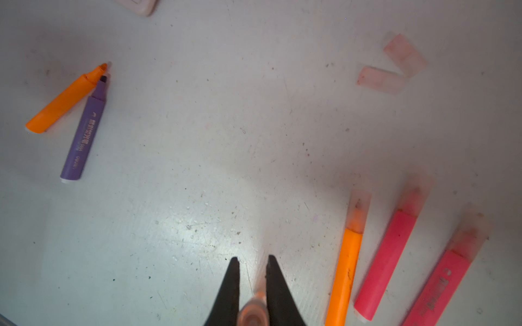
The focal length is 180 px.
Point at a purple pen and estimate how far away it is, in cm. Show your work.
Location: (87, 126)
Edges: (68, 182), (105, 76)
Apparent span = √((105 − 68)² + (182 − 76)²) = 112 px
Actual span ≈ 12.2 cm
Distance from the camera = focal length × actual span / apparent span = 180 × 12.2 / 112 = 19.6 cm
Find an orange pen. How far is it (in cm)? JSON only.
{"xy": [361, 197], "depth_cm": 16.7}
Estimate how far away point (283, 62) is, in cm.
18.7
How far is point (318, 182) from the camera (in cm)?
18.0
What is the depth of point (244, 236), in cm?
19.0
